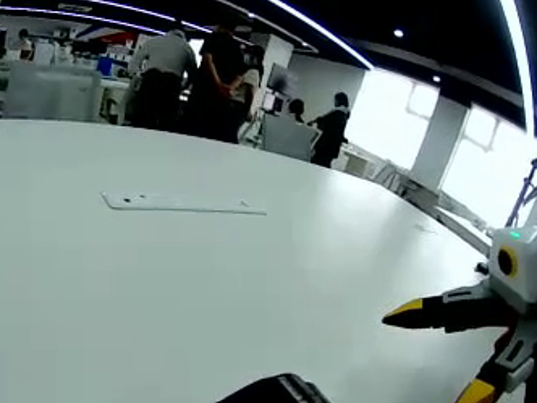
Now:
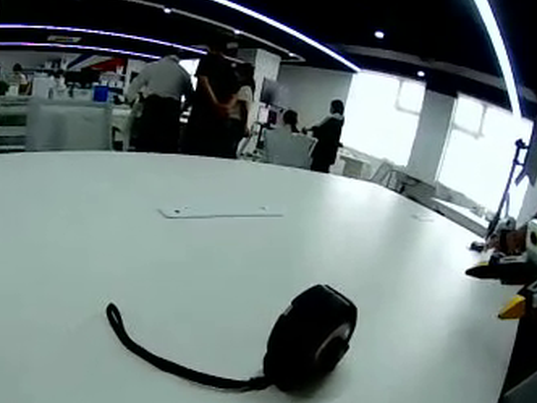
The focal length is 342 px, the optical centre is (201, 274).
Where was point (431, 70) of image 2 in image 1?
[447, 76]
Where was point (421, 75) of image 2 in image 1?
[436, 80]
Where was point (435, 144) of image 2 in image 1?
[443, 152]
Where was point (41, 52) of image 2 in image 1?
[50, 20]
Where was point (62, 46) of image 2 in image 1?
[71, 15]
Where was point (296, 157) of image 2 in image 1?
[298, 148]
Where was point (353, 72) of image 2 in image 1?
[366, 68]
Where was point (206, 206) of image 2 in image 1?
[169, 194]
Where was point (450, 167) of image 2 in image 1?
[455, 177]
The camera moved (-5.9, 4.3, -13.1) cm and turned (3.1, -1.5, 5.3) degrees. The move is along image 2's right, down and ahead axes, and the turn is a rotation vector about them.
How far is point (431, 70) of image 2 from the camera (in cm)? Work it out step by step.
In image 1: (447, 76)
Lens distortion: too large to triangulate
Depth by eye ≈ 415.8 cm
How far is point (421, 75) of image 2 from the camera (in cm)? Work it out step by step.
In image 1: (436, 80)
Lens distortion: too large to triangulate
Depth by eye ≈ 433.3 cm
